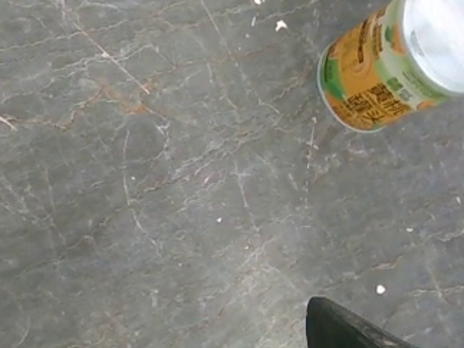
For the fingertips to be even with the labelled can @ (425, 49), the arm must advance 216 mm.
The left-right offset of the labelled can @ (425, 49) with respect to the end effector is 169 mm to the right.
